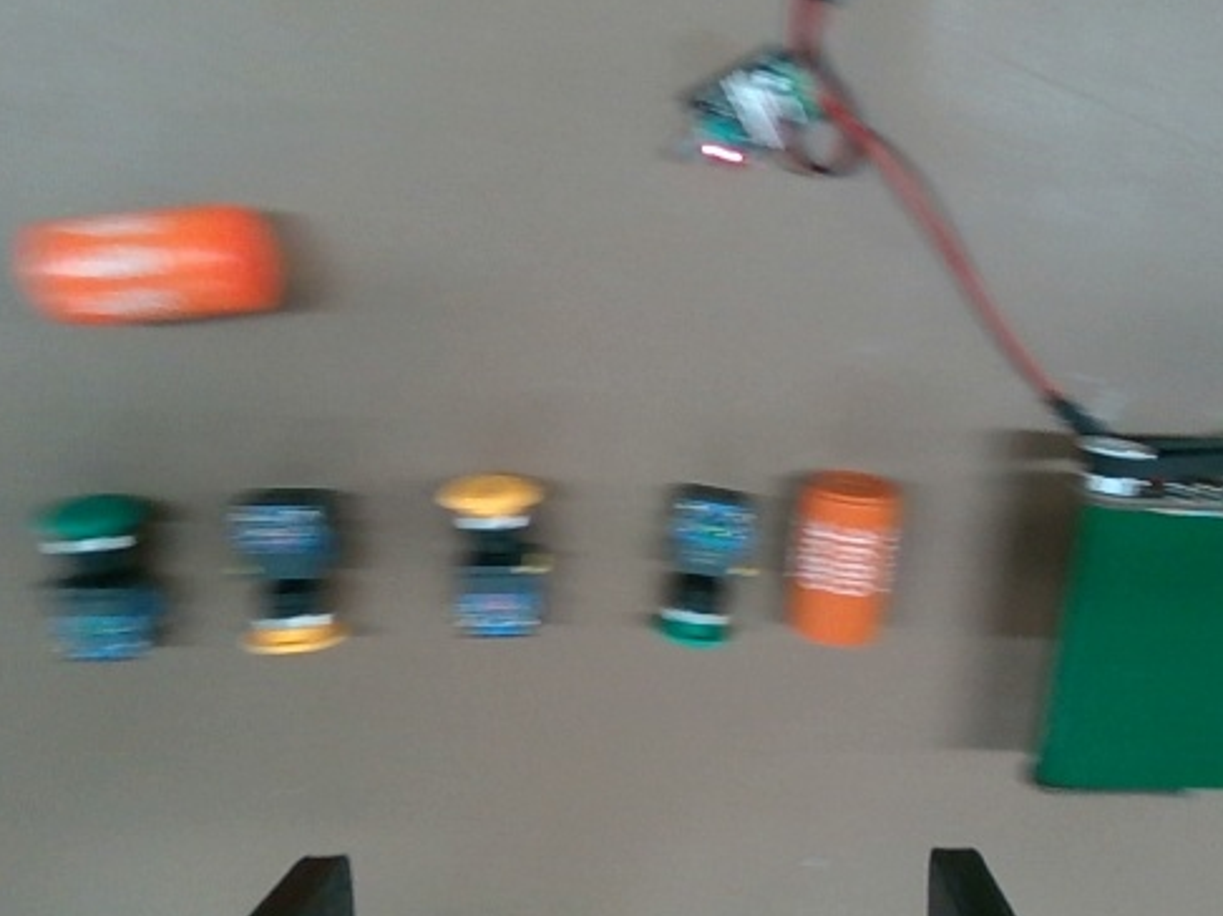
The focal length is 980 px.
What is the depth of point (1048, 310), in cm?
48.1
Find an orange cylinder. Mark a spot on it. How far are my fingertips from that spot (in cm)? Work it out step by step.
Where the fingertips would meet: pixel (649, 873), depth ≈ 16.4 cm
Orange cylinder: pixel (849, 512), depth ≈ 46.5 cm
Ahead = object depth − fingertip depth = 46.5 − 16.4 = 30.1 cm
Right of the fingertips ≈ 7.6 cm
Down from the fingertips ≈ -5.9 cm
Distance = √(ahead² + right² + down²) = √(30.1² + 7.6² + (-5.9)²) = 31.6 cm
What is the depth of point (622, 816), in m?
0.56
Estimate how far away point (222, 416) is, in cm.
47.8
